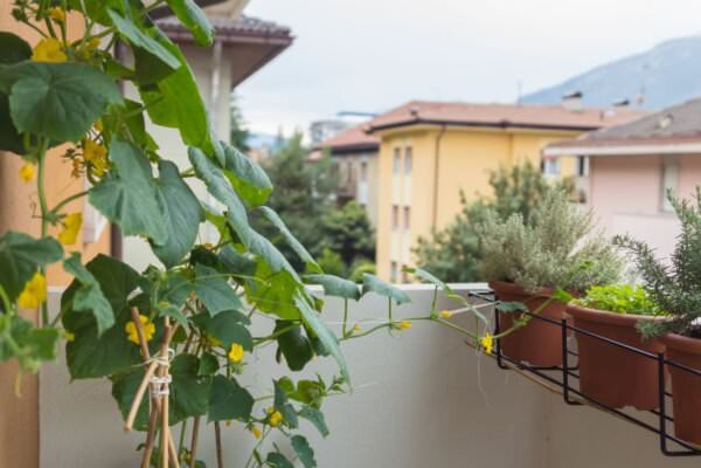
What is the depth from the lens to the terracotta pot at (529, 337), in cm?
150.3
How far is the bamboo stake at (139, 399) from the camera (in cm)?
79.1
